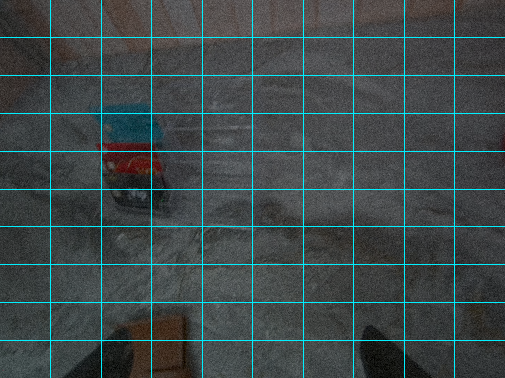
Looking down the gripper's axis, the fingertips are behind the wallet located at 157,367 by 64 mm.
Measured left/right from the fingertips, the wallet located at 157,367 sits 75 mm left.
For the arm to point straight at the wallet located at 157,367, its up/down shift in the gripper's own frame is 124 mm down.
